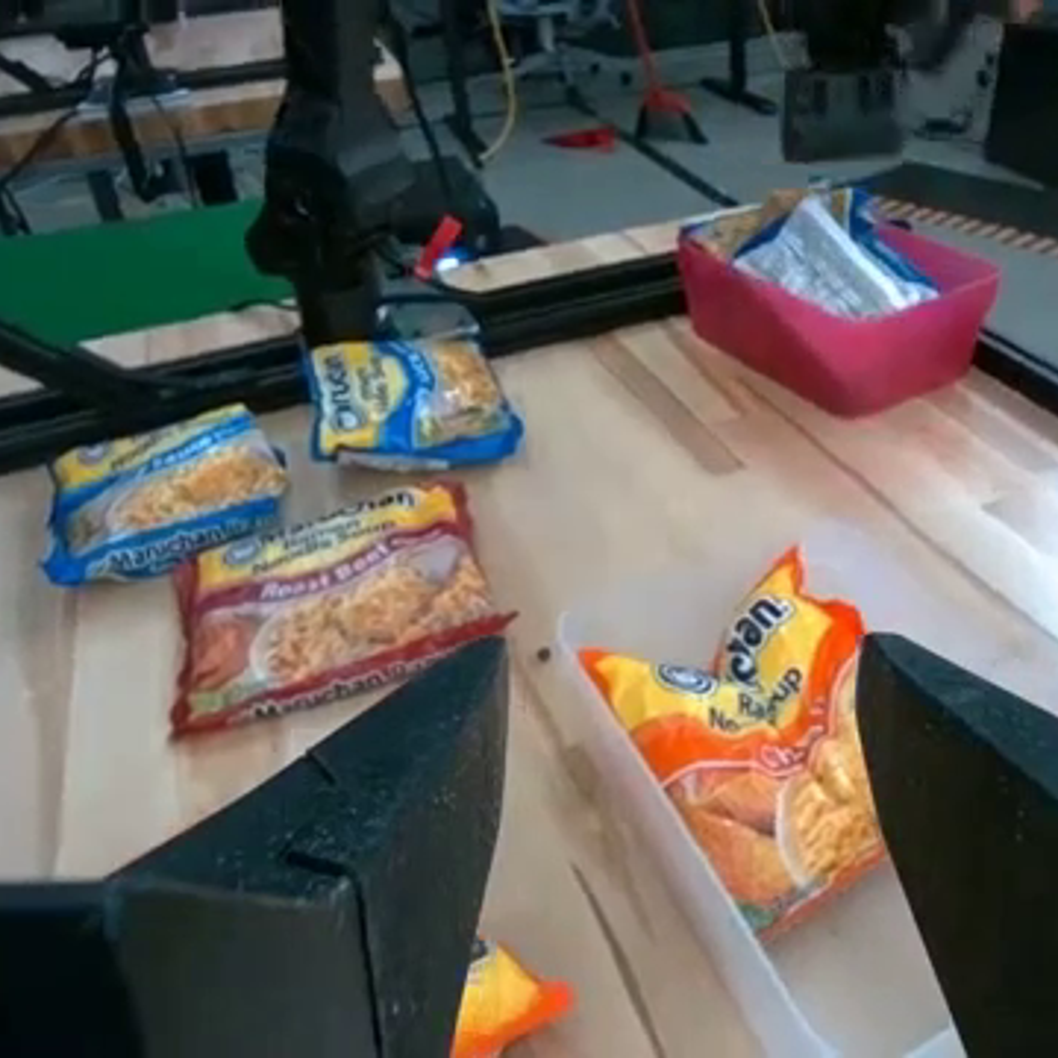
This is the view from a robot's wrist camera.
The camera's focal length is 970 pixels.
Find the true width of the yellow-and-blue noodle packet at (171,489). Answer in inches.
Probably around 4.7 in.

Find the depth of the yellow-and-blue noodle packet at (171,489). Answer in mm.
487 mm from the camera.

